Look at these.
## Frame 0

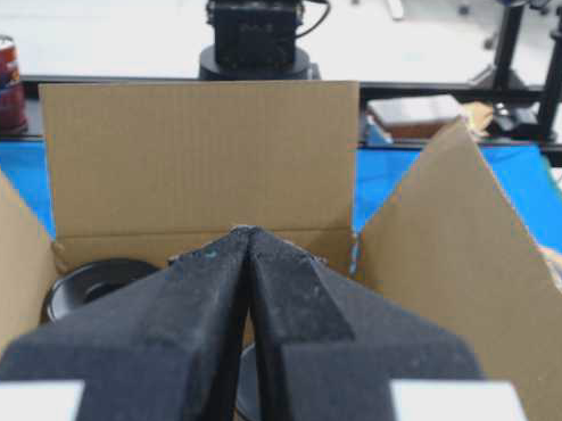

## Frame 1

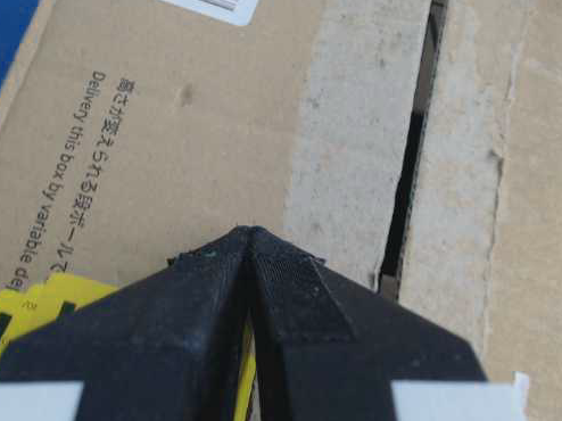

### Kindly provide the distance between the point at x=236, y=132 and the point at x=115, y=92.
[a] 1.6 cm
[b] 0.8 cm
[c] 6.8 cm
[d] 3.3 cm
[d]

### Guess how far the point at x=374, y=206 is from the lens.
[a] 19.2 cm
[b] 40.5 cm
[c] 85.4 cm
[a]

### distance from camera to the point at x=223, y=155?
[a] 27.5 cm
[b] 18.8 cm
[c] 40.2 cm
[b]

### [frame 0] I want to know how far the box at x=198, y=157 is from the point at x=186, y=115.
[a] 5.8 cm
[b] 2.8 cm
[b]

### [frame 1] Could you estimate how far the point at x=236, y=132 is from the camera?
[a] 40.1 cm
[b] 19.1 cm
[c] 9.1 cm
[b]

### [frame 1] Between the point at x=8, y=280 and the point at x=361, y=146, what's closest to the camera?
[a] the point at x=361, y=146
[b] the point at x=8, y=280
[b]

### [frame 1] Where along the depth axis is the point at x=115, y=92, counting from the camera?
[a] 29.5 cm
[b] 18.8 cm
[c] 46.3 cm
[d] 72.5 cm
[b]

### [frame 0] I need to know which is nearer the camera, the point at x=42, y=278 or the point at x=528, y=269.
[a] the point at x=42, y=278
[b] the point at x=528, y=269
[b]

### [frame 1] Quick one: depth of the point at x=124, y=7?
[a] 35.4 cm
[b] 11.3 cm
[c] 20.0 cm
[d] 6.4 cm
[c]

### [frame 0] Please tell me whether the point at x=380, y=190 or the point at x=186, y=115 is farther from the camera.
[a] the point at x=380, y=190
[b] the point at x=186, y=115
[a]

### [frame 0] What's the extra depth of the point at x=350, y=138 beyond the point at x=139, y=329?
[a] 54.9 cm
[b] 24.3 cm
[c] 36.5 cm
[c]

